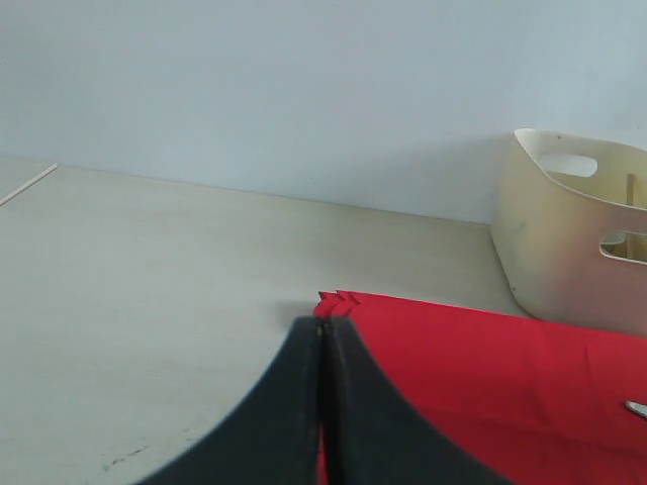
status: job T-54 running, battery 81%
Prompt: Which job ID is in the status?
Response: The job ID is T-54.

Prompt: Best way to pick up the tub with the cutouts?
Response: Grip it by a handle cutout or the rim.

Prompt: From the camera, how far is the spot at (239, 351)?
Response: 42.1 centimetres.

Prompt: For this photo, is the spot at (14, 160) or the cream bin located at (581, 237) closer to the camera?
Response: The cream bin located at (581, 237).

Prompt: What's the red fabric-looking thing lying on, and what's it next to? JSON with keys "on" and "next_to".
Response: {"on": "pale flat surface", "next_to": "cream bin"}

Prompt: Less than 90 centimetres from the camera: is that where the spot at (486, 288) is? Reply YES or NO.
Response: YES.

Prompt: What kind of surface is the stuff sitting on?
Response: It's all on a pale, flat surface with a few dark marks, up against a plain light wall.

